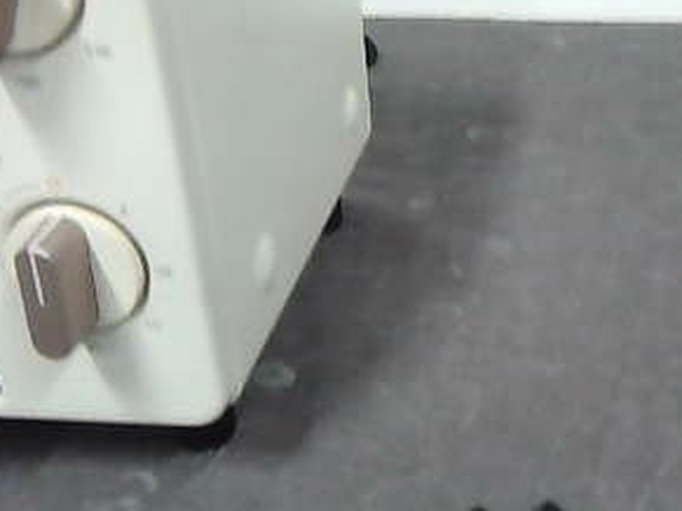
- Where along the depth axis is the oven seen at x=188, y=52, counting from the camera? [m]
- 0.267 meters
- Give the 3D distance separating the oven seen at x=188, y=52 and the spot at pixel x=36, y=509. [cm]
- 14.5 centimeters
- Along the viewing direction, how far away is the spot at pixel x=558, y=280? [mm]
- 409 millimeters
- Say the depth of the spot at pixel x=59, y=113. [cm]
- 26.5 centimeters
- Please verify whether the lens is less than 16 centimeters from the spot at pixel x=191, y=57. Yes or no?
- no
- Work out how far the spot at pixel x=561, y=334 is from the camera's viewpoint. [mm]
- 377 millimeters
